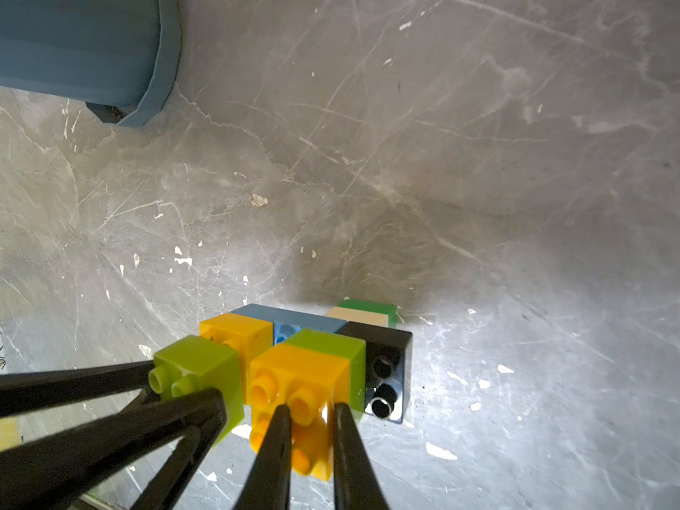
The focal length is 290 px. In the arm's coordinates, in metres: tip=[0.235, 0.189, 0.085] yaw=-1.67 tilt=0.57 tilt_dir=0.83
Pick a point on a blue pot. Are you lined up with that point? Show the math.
Blue pot: at (95, 52)
Where the gripper would land: (310, 418)
Error right in the picture ~ -0.186 m
Error up in the picture ~ 0.163 m
Picture right, in the arm's axes = (cos(yaw), sin(yaw)) = (cos(-1.67), sin(-1.67)) = (-0.099, -0.995)
Picture up, in the arm's axes = (-sin(yaw), cos(yaw)) = (0.995, -0.099)
Move = error right * picture right + error up * picture up = -0.186 * (-0.099, -0.995) + 0.163 * (0.995, -0.099) = (0.181, 0.169) m
New position = tip + move = (0.235, 0.189) + (0.181, 0.169) = (0.416, 0.358) m
Length of the move = sqrt(0.181**2 + 0.169**2) = 0.248 m
Lined up (within 0.02 m)? 0.248 >= 0.02, so no
